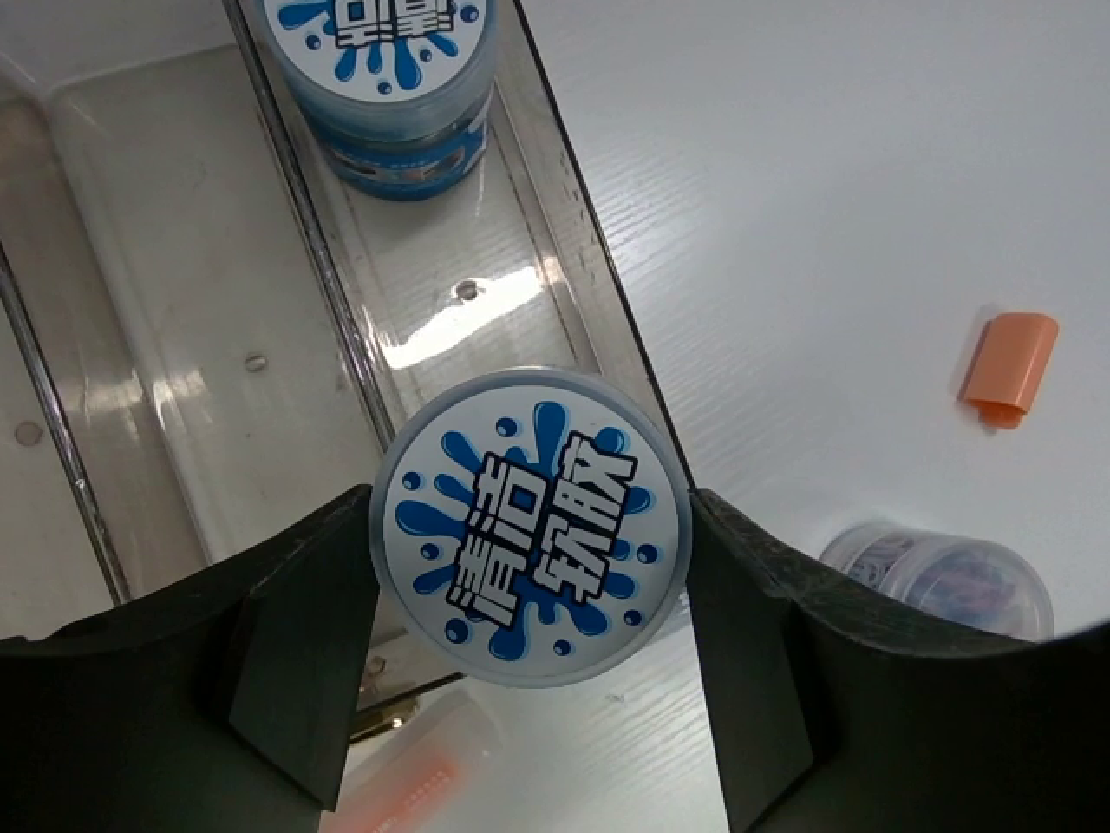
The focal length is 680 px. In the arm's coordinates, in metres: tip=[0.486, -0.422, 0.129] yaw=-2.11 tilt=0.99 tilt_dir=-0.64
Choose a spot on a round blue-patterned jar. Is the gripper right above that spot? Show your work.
Round blue-patterned jar: pixel (533, 526)
Spot straight below the gripper: (533, 500)
Gap right in the picture ≈ -0.002 m
Gap up in the picture ≈ -0.005 m
Picture right, in the arm's axes = (cos(yaw), sin(yaw)) = (cos(-2.11), sin(-2.11)) = (-0.513, -0.858)
Picture up, in the arm's axes = (-sin(yaw), cos(yaw)) = (0.858, -0.513)
Move = gap right · picture right + gap up · picture up = -0.002 · (-0.513, -0.858) + (-0.005) · (0.858, -0.513) = (-0.003, 0.004) m
Goal = tip + move = (0.486, -0.422) + (-0.003, 0.004) = (0.483, -0.418) m
Distance to move = √((-0.003)² + 0.004²) = 0.005 m
Lined up (within 0.02 m)? 0.005 < 0.02, so yes
